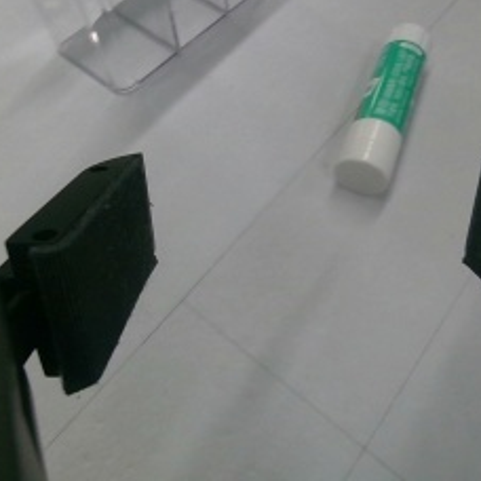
| the small bottle physical width (millimetres) | 22 |
| the small bottle camera depth (millimetres) | 202 |
